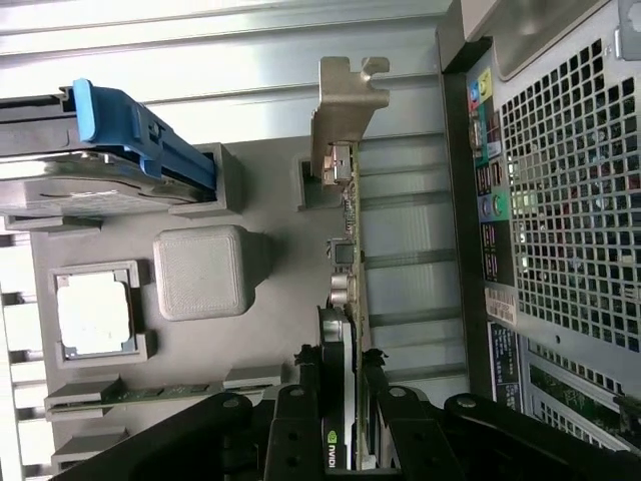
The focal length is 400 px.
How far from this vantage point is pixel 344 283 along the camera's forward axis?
0.518ft

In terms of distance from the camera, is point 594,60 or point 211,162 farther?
point 211,162

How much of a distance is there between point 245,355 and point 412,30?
24.5 centimetres

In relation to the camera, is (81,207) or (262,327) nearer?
(81,207)

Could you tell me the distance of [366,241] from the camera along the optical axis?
0.883 feet

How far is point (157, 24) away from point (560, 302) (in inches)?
11.54

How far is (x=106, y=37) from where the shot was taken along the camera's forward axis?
26.4cm

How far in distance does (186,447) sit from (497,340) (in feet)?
0.733

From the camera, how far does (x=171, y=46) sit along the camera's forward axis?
265 millimetres

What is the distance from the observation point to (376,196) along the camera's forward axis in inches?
10.56

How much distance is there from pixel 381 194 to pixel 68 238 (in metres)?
0.210

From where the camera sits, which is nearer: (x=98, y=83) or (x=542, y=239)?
(x=542, y=239)

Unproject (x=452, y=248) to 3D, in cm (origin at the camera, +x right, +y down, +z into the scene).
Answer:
(9.0, 0.2, 26.7)

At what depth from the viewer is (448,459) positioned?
0.246ft

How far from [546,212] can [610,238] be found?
39 millimetres

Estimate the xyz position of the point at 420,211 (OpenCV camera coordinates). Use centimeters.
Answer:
(6.8, -2.3, 26.7)

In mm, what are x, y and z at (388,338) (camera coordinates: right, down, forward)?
(47, 64, 270)

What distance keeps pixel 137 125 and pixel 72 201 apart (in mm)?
82

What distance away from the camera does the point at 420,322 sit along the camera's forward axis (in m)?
0.270

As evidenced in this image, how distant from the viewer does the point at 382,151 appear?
267 millimetres

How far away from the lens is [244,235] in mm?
133

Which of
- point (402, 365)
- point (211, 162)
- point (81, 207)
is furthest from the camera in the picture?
point (402, 365)

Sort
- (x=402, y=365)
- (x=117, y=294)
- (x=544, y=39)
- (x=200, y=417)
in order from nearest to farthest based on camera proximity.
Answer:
(x=200, y=417) → (x=544, y=39) → (x=117, y=294) → (x=402, y=365)
